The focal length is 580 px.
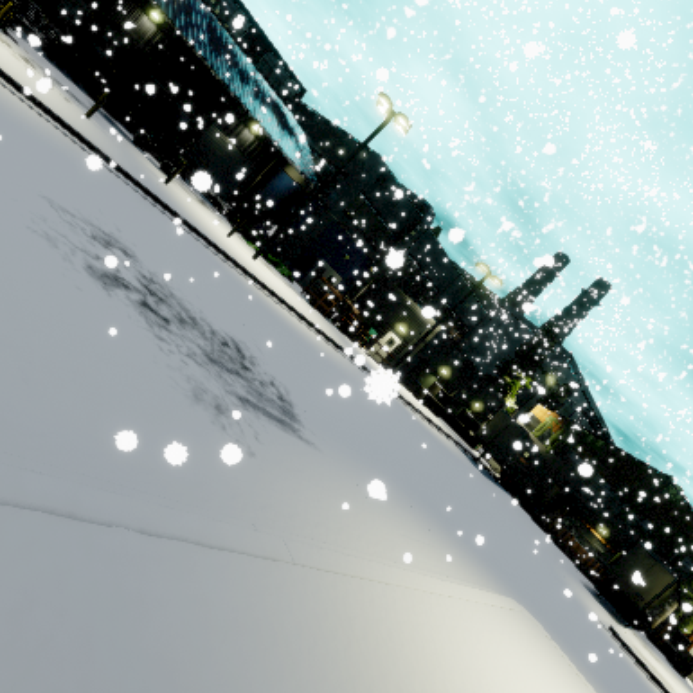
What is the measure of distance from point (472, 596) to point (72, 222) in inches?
398

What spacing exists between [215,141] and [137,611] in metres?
40.8

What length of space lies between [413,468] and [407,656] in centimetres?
1243

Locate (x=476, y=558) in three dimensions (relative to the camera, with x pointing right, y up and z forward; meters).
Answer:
(3.47, -5.72, 15.50)

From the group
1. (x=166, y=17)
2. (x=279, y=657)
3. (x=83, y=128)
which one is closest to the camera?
(x=279, y=657)

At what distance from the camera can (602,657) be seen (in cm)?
1913

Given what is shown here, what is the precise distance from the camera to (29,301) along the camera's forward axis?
6.62 m

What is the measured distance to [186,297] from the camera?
12.8 meters

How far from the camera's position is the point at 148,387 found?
7375mm

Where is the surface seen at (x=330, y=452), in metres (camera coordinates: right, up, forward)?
(-0.35, -2.24, 12.10)

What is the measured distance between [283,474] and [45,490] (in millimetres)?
5149

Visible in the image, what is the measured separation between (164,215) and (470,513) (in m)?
15.2

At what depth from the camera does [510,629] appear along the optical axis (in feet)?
37.0

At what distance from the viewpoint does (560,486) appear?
5121cm

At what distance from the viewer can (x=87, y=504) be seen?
4108mm

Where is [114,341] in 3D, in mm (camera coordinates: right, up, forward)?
(-3131, 68, 7686)

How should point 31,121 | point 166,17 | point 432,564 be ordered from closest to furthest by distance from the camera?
point 432,564, point 31,121, point 166,17

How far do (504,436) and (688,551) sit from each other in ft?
62.4

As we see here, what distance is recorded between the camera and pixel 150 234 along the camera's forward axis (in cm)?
1501

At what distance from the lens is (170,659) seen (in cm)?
364

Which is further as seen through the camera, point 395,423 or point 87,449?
point 395,423

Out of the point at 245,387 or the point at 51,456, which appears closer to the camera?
the point at 51,456

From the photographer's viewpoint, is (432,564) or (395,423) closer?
(432,564)
